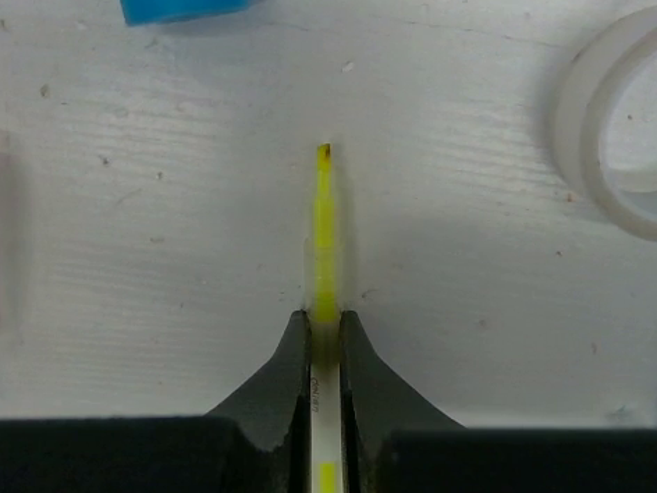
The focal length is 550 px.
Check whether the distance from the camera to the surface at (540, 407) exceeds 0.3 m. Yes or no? No.
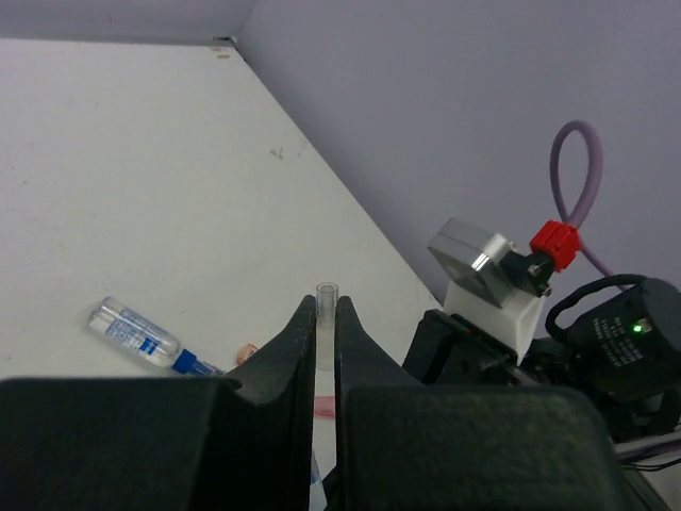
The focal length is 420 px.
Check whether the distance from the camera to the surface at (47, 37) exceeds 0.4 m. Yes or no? Yes.
